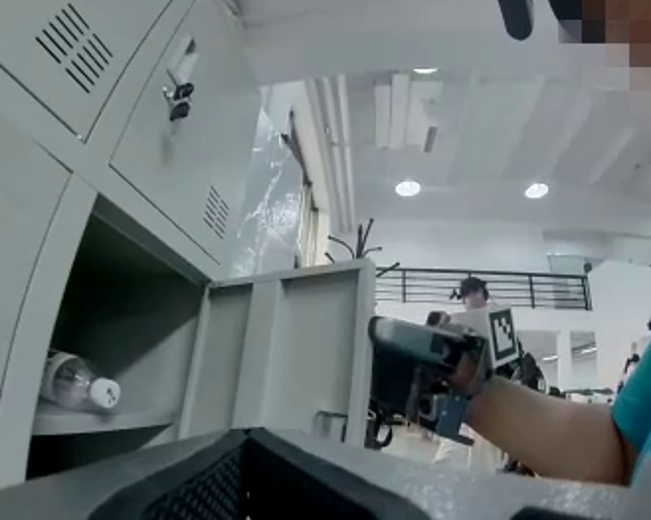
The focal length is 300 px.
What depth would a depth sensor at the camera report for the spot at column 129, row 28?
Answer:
230 mm
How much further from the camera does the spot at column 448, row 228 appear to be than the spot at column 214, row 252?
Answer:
6123 mm
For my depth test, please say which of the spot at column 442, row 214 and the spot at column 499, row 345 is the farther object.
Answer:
The spot at column 442, row 214
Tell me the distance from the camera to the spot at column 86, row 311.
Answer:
446 mm
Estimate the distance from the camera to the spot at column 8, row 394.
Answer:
116 mm
